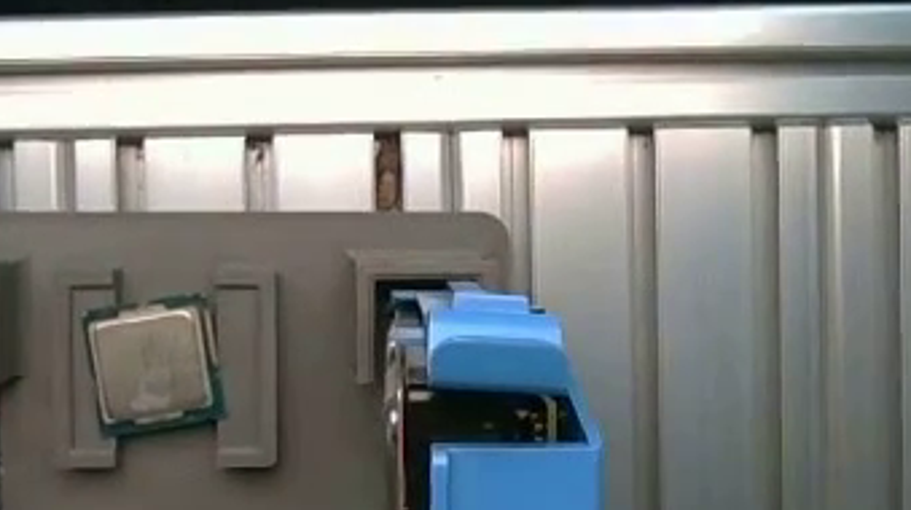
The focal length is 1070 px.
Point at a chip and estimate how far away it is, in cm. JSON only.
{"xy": [151, 352], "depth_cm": 31.2}
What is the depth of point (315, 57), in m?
0.331
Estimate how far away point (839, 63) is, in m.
0.341
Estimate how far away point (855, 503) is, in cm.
34.3
